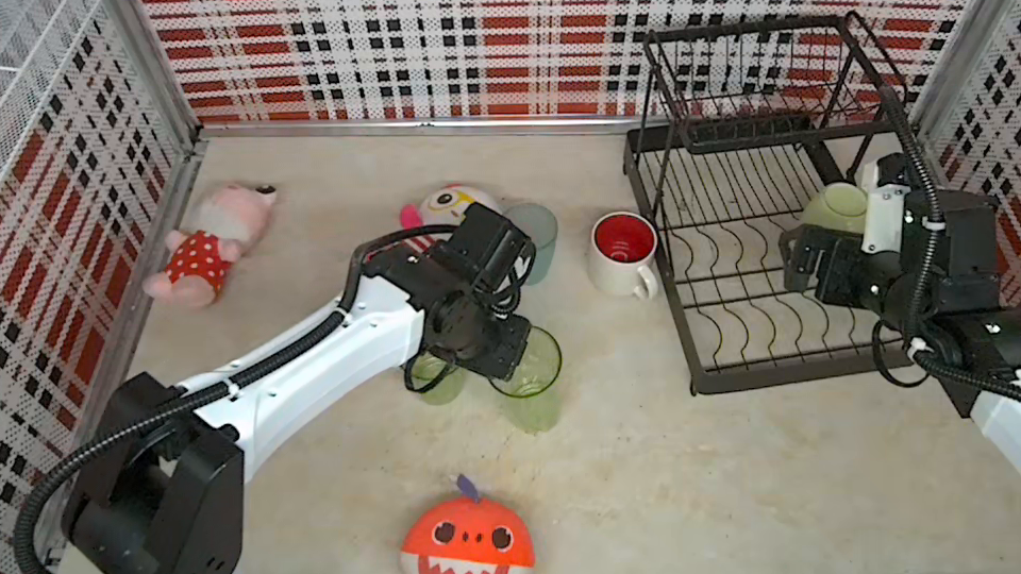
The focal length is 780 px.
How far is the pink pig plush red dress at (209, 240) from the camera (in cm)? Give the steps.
Opposite edges: (170, 298), (248, 182)
Physical size ≈ 18.4 cm
Size in the image = √((248 − 170)² + (298 − 182)²) = 140 px
Depth = focal length × physical size / size in the image = 780 × 18.4 / 140 = 102.5 cm
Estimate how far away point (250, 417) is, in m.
0.47
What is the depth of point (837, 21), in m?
1.01
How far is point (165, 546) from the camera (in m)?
0.44
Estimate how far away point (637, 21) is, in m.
1.16
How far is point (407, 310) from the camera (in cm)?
58.2
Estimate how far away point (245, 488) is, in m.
0.45
